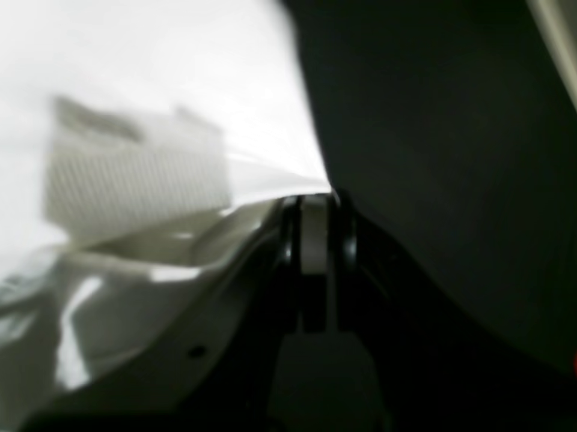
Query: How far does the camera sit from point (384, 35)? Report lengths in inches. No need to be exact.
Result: 11 inches
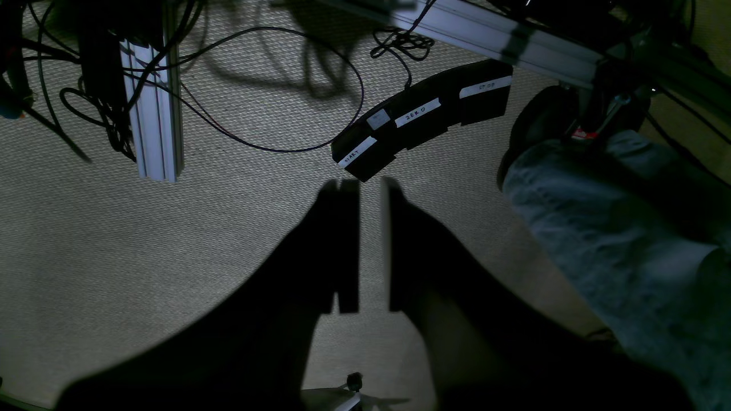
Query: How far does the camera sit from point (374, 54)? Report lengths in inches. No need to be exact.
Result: 26 inches
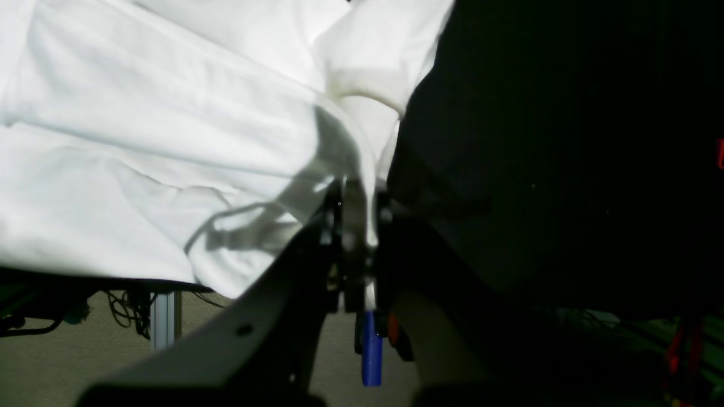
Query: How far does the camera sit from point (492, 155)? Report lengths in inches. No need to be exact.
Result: 10 inches
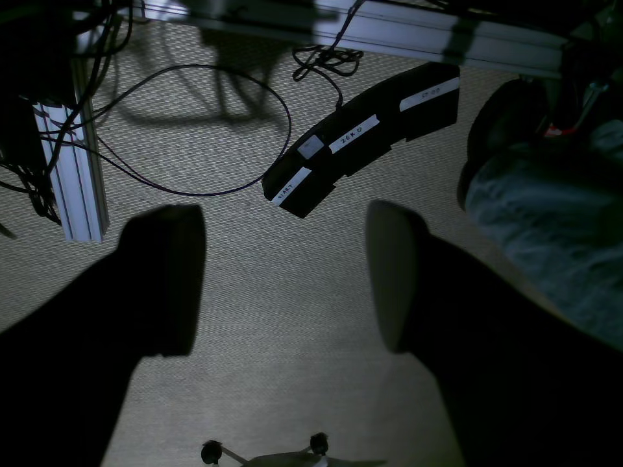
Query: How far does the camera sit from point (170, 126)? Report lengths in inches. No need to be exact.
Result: 26 inches
